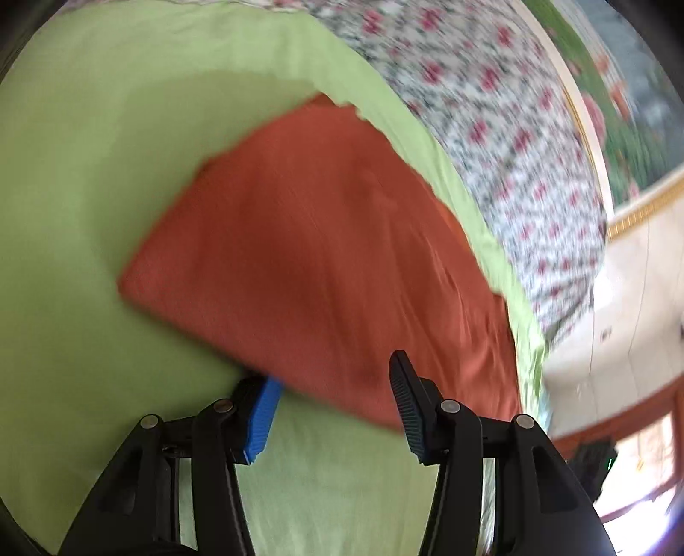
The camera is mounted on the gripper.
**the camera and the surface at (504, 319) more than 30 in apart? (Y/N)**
N

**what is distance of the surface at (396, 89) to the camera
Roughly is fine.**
15 in

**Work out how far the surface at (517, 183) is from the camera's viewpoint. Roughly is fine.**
17 in

